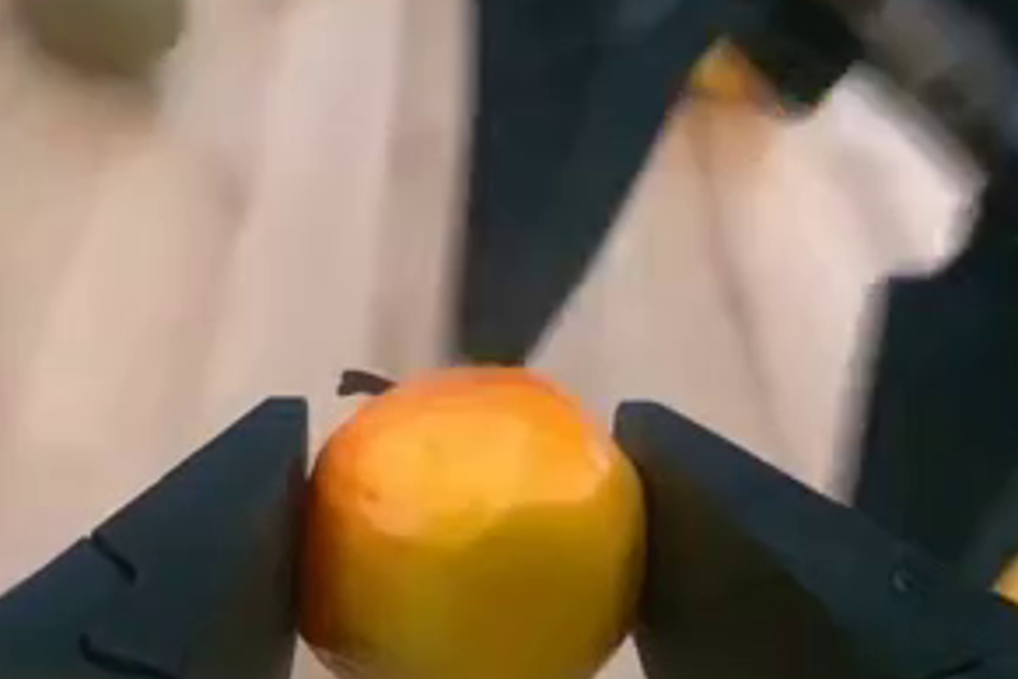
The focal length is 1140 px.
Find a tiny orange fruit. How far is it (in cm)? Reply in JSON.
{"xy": [467, 544], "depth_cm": 8.4}
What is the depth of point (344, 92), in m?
0.423
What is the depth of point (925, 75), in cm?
16.1
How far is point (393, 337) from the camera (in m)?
0.345
